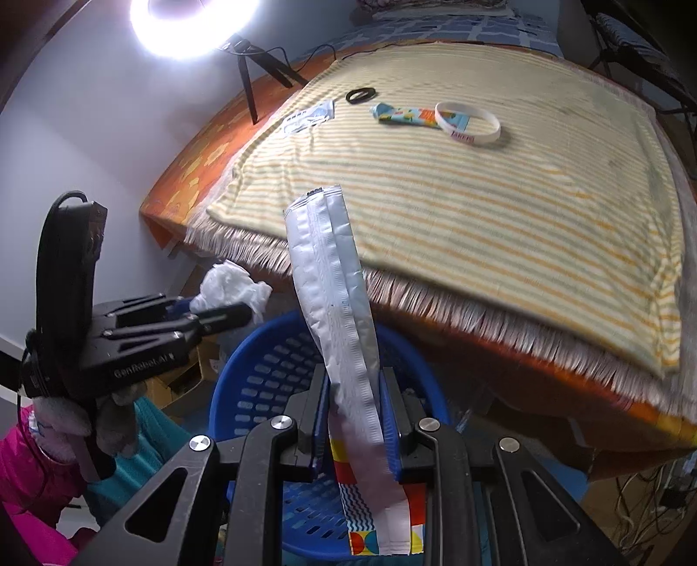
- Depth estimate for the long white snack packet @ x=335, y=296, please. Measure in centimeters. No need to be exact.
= 12
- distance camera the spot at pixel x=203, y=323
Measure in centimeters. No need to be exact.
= 15
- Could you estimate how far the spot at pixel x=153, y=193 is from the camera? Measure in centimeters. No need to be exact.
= 57
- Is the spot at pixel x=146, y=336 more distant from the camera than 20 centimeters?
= No
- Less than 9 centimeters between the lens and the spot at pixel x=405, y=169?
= No
